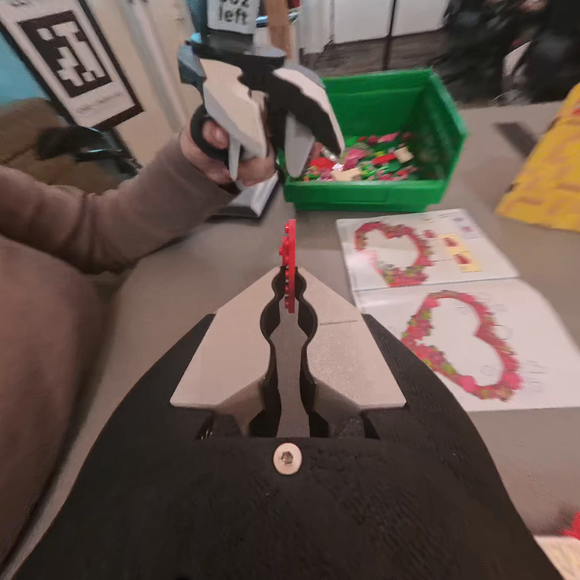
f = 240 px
Input: From the camera's viewpoint, is the surface at 136,131 closer in than the surface at 60,57?
Output: no
Input: Give me the depth of the surface at 281,63. [millimeters]
Output: 186 millimetres
Input: i need the depth for the surface at 121,23
[millimeters]
Output: 2093 millimetres
Input: Between the surface at 249,93 and the surface at 60,57, what's the distance? [millimeters]
Output: 936 millimetres
Input: If you measured from the camera, would the surface at 249,93 or the surface at 551,86 be closer?
Output: the surface at 249,93
